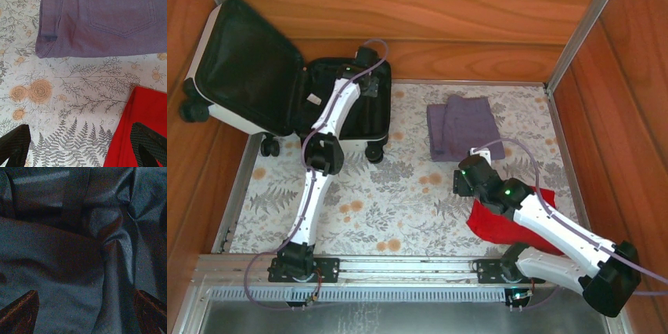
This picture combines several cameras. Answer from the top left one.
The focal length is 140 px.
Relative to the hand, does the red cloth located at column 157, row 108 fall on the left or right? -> right
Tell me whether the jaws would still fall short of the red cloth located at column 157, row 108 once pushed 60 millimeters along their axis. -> yes
